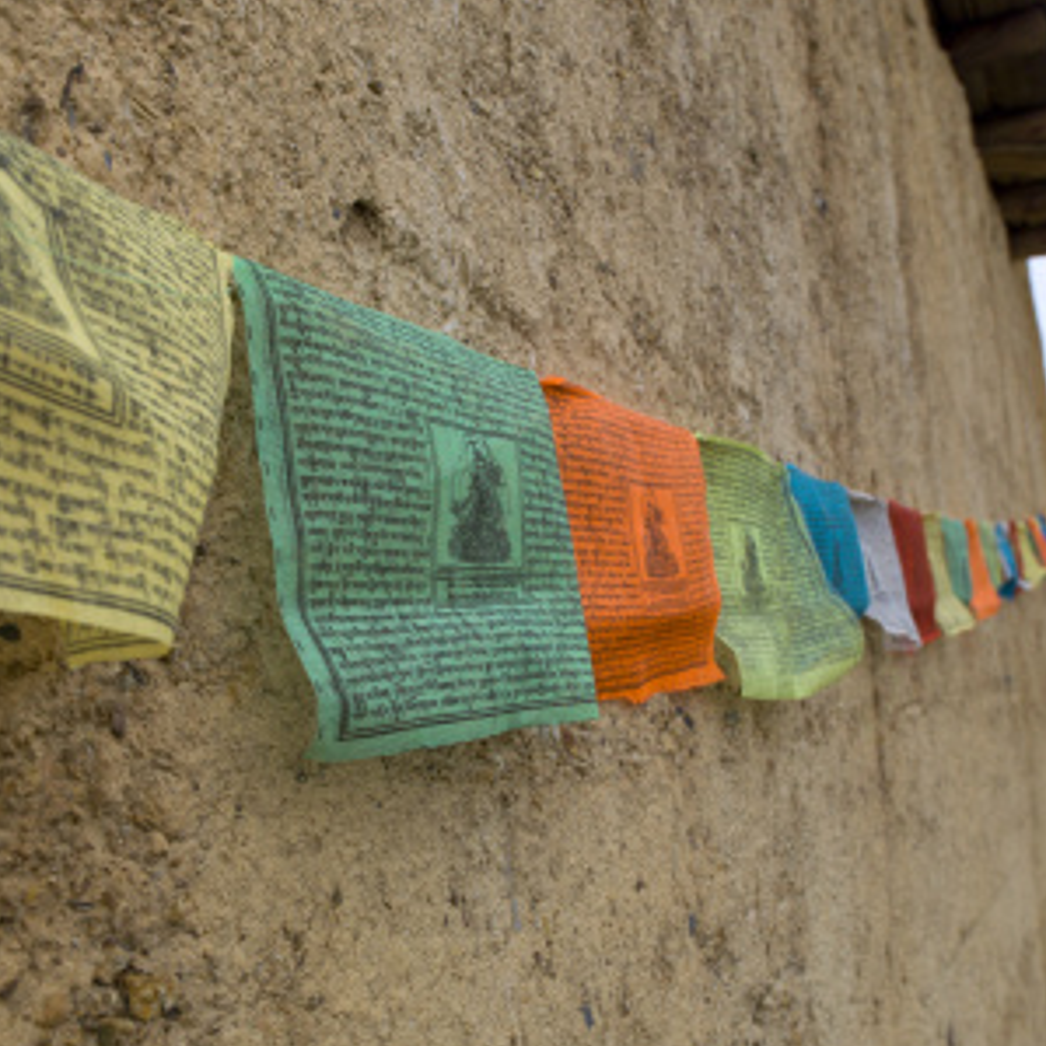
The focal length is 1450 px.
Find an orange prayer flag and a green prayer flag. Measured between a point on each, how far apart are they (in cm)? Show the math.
Orange prayer flag: pixel (638, 543), depth ~ 90.4 cm
Green prayer flag: pixel (411, 526), depth ~ 80.5 cm
Gap across the image ~ 12.0 cm
Depth gap = 90.4 - 80.5 = 9.9 cm
Straight-line distance = sqrt(gap across the image**2 + depth gap**2) = sqrt(12.0**2 + 9.9**2) = 15.6 cm
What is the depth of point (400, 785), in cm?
82.2
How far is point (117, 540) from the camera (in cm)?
73.5
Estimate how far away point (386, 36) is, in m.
0.851
